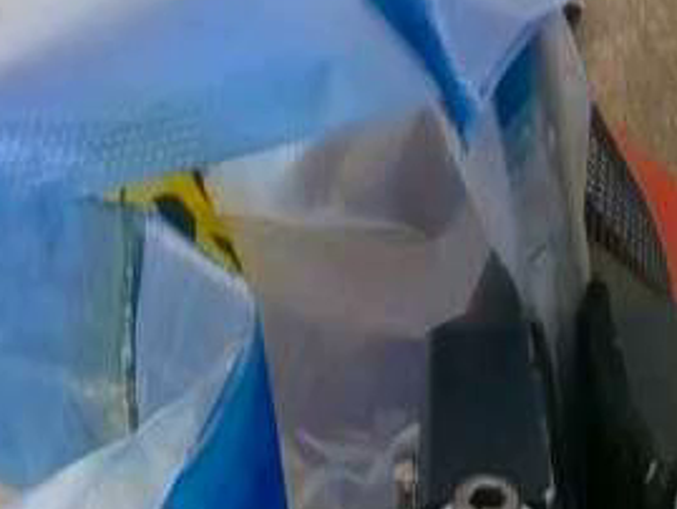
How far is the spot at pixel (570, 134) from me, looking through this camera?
11.5 cm

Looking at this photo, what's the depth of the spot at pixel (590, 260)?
11.5 cm

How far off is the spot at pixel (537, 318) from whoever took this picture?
10.9 cm

